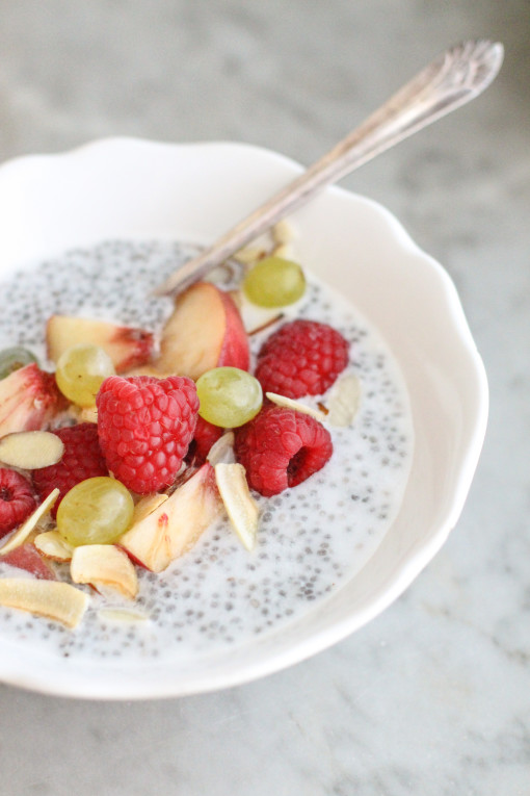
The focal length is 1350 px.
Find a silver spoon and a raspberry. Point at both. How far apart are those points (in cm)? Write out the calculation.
Silver spoon: pixel (361, 146), depth ≈ 33.3 cm
Raspberry: pixel (146, 428), depth ≈ 28.2 cm
Difference in the image plane ≈ 8.4 cm
Depth difference = 33.3 - 28.2 = 5.1 cm
Distance = √(difference in the image plane² + depth difference²) = √(8.4² + 5.1²) = 9.8 cm
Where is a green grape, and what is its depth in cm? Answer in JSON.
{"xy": [95, 512], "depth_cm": 28.2}
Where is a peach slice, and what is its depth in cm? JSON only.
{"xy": [175, 522], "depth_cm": 28.9}
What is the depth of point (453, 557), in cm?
32.5
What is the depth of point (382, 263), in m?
0.338
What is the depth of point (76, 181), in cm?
36.1
